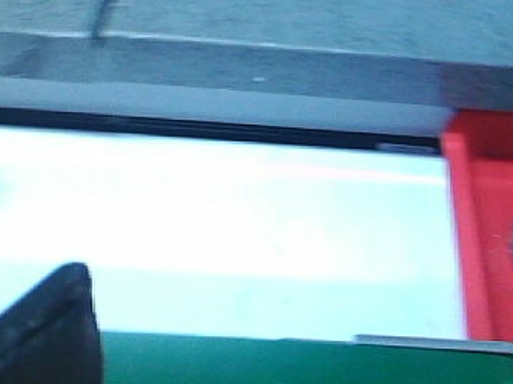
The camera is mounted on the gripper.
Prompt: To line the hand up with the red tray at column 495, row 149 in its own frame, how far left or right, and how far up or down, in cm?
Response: 11.0 right; 13.2 down

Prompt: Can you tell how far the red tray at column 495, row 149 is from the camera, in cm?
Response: 50.0

